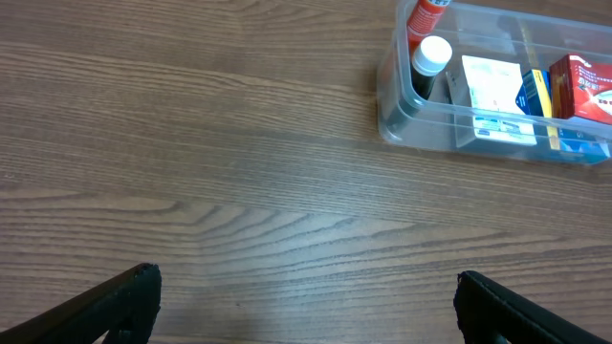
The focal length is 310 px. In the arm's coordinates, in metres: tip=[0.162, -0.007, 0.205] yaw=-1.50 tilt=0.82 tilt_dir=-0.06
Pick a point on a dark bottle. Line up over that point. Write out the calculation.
Dark bottle: pixel (432, 55)
Spot straight below the gripper: (271, 284)
Error right in the picture ≈ 0.125 m
Error up in the picture ≈ 0.189 m
Picture right, in the arm's axes = (cos(yaw), sin(yaw)) = (cos(-1.50), sin(-1.50)) = (0.071, -0.997)
Picture up, in the arm's axes = (-sin(yaw), cos(yaw)) = (0.997, 0.071)
Move = error right · picture right + error up · picture up = 0.125 · (0.071, -0.997) + 0.189 · (0.997, 0.071) = (0.197, -0.111) m
Goal = tip + move = (0.162, -0.007) + (0.197, -0.111) = (0.359, -0.118) m
Length of the move = √(0.197² + (-0.111)²) = 0.226 m
Lined up to begin with (within 0.02 m)? 0.226 ≥ 0.02, so no
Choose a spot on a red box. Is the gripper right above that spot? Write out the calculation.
Red box: pixel (580, 79)
Spot straight below the gripper: (271, 284)
Error right in the picture ≈ 0.336 m
Error up in the picture ≈ 0.223 m
Picture right, in the arm's axes = (cos(yaw), sin(yaw)) = (cos(-1.50), sin(-1.50)) = (0.071, -0.997)
Picture up, in the arm's axes = (-sin(yaw), cos(yaw)) = (0.997, 0.071)
Move = error right · picture right + error up · picture up = 0.336 · (0.071, -0.997) + 0.223 · (0.997, 0.071) = (0.246, -0.319) m
Goal = tip + move = (0.162, -0.007) + (0.246, -0.319) = (0.408, -0.326) m
Length of the move = √(0.246² + (-0.319)²) = 0.403 m
Lined up (within 0.02 m)? 0.403 ≥ 0.02, so no
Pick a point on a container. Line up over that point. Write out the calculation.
Container: pixel (509, 36)
Spot straight below the gripper: (271, 284)
Error right in the picture ≈ 0.252 m
Error up in the picture ≈ 0.268 m
Picture right, in the arm's axes = (cos(yaw), sin(yaw)) = (cos(-1.50), sin(-1.50)) = (0.071, -0.997)
Picture up, in the arm's axes = (-sin(yaw), cos(yaw)) = (0.997, 0.071)
Move = error right · picture right + error up · picture up = 0.252 · (0.071, -0.997) + 0.268 · (0.997, 0.071) = (0.285, -0.232) m
Goal = tip + move = (0.162, -0.007) + (0.285, -0.232) = (0.447, -0.239) m
Length of the move = √(0.285² + (-0.232)²) = 0.367 m
Lined up to begin with (within 0.02 m)? 0.367 ≥ 0.02, so no
